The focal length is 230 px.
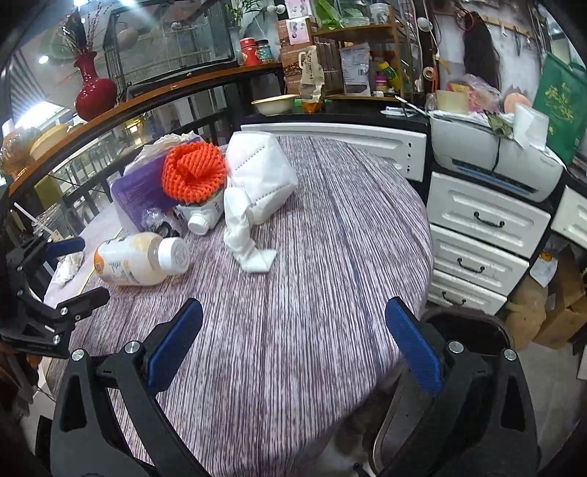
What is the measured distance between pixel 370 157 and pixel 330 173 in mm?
103

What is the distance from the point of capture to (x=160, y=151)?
9.49 inches

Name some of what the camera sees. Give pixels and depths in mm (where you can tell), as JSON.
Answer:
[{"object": "printer", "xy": [495, 165]}, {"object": "crumpled tissue", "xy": [70, 264]}, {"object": "round striped table", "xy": [312, 294], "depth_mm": 194}, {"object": "orange foam net", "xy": [194, 173]}, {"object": "white face mask", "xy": [261, 176], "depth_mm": 264}, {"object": "dark waste bin", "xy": [462, 330]}]

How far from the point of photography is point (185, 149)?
0.253 metres

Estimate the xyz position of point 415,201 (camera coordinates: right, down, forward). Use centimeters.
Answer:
(16.4, -4.9, 27.3)

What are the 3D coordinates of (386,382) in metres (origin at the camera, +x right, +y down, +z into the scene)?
(0.068, 0.107, 0.132)

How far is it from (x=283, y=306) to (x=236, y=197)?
115 mm

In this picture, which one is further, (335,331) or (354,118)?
(354,118)

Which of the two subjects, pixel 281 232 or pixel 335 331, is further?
pixel 281 232

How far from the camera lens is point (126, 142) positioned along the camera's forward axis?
100.8 cm

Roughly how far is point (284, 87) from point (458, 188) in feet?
3.232

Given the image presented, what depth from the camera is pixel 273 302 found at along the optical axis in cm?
19.3

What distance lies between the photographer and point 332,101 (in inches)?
33.28

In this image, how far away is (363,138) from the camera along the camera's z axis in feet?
2.040

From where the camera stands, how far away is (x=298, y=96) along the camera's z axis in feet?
2.481

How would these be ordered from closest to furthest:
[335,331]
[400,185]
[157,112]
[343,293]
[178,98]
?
[335,331] < [343,293] < [400,185] < [178,98] < [157,112]

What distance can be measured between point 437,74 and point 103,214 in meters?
1.227

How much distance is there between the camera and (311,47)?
541 millimetres
